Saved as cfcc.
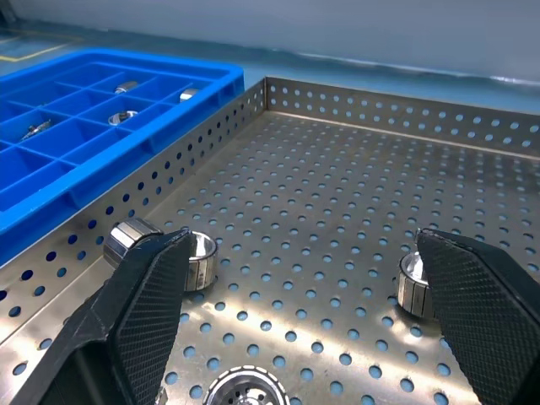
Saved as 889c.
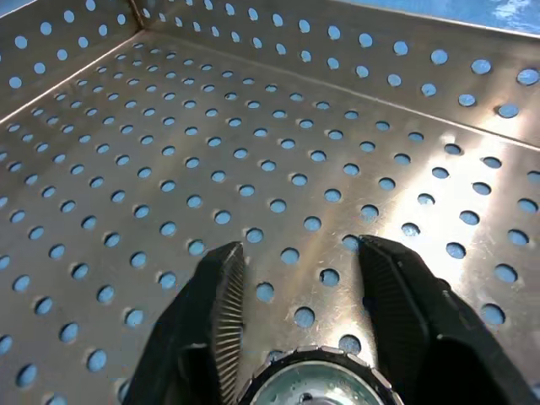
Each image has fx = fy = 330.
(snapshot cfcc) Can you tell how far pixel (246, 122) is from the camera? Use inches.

It's roughly 18 inches from the lens.

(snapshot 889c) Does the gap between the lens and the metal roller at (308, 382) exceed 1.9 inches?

Yes

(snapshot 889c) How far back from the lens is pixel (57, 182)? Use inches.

Its depth is about 6 inches.

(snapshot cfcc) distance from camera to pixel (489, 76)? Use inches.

About 22 inches.

